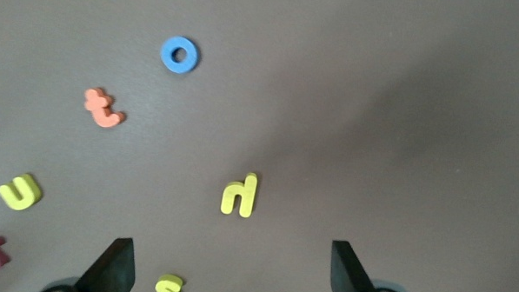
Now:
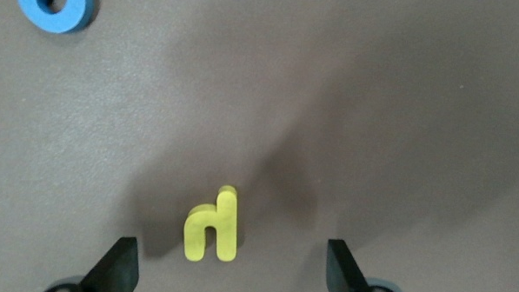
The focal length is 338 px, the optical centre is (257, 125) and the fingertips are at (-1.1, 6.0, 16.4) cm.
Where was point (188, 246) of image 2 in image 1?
[223, 204]
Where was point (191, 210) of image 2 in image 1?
[228, 183]
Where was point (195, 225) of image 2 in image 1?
[229, 192]
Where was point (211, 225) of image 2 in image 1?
[239, 194]
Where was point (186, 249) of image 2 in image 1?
[222, 206]
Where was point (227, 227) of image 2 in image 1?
[248, 196]
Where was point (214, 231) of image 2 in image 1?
[240, 197]
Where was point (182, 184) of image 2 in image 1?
[227, 167]
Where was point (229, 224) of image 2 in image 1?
[250, 195]
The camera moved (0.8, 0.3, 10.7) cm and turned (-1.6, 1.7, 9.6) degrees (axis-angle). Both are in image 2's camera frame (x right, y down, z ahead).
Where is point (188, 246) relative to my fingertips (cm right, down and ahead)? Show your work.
Match in image 1: (223, 204)
Lens distortion: small
Without the rotation = (223, 204) rotated by (1.6, -1.7, -9.6) degrees = (226, 200)
Disparity in y = 200 − 246 = -46 px
Pixels from centre = 200 − 125 = 75 px
Depth = (focal length × move down − pixels from centre × move ahead) / disparity = (338 × 0.3 − 75 × 10.7) / (-46) = (101.4 − 802.5) / (-46) = -701.1 / (-46) = 15.2 cm
Right of the camera = (x − centre x) × depth / focal length = (188 − 257) × 15.2 / 338 = -3.1 cm
Down from the camera = (y − centre y) × depth / focal length = (246 − 125) × 15.2 / 338 = 5.4 cm
From the fingertips = (right, down, depth) − fingertips = (-3.1, 5.4, 15.2) − (-1.1, 6.0, 16.4) = (-2.0, -0.6, -1.2) cm
Between the fingers? maybe
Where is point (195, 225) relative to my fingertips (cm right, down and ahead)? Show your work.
Match in image 1: (229, 192)
Lens distortion: small
Without the rotation = (229, 192) rotated by (1.6, -1.7, -9.6) degrees = (230, 187)
Disparity in y = 187 − 225 = -38 px
Pixels from centre = 187 − 125 = 62 px
Depth = (focal length × move down − pixels from centre × move ahead) / disparity = (338 × 0.3 − 62 × 10.7) / (-38) = (101.4 − 663.4) / (-38) = -562 / (-38) = 14.8 cm
Right of the camera = (x − centre x) × depth / focal length = (195 − 257) × 14.8 / 338 = -2.7 cm
Down from the camera = (y − centre y) × depth / focal length = (225 − 125) × 14.8 / 338 = 4.4 cm
From the fingertips = (right, down, depth) − fingertips = (-2.7, 4.4, 14.8) − (-1.1, 6.0, 16.4) = (-1.6, -1.6, -1.6) cm
Between the fingers? maybe
